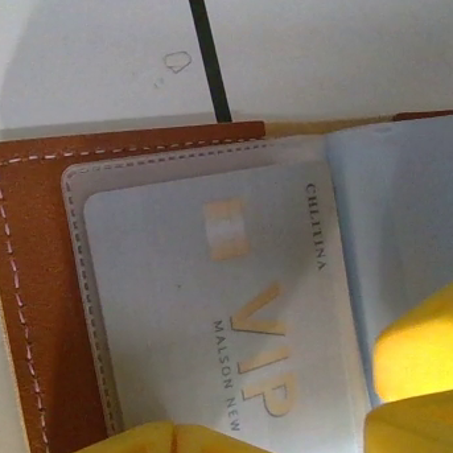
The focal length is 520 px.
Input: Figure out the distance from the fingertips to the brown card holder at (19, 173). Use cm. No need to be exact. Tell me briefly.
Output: Close to 6 centimetres.
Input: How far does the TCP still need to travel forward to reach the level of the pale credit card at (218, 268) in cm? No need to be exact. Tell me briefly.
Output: The pale credit card at (218, 268) is 2 centimetres ahead.
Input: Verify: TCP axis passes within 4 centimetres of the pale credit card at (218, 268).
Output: Yes
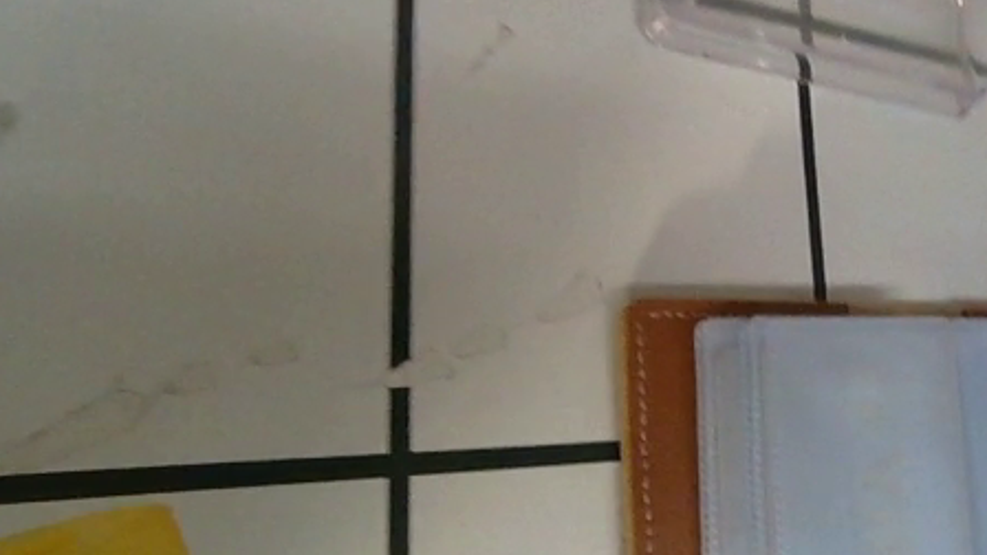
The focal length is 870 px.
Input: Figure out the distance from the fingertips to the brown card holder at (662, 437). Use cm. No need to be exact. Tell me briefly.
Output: Close to 8 centimetres.
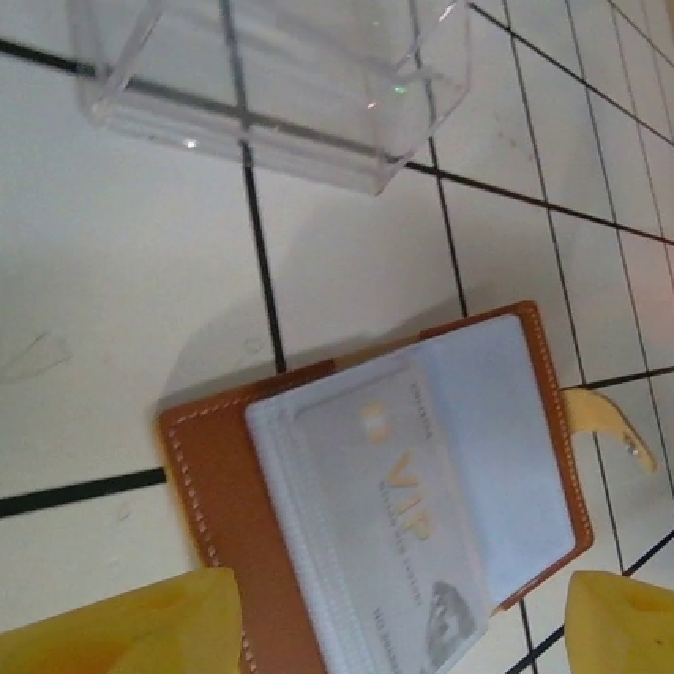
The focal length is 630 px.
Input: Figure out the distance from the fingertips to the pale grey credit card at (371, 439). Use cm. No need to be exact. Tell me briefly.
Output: Close to 9 centimetres.
